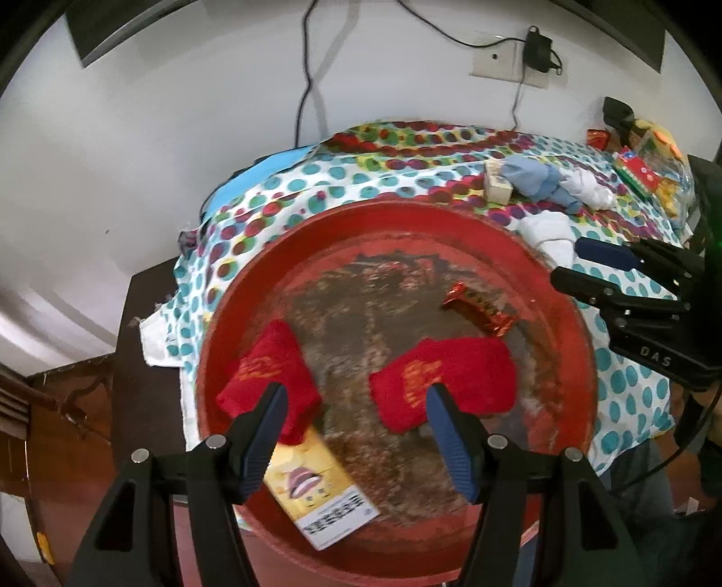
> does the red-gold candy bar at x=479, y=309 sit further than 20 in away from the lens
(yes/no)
No.
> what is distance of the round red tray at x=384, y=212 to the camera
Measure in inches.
10.3 in.
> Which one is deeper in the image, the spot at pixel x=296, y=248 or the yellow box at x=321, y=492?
The spot at pixel x=296, y=248.
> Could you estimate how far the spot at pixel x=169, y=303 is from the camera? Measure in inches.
17.4 in.
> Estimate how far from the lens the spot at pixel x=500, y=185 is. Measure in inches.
10.8 in.
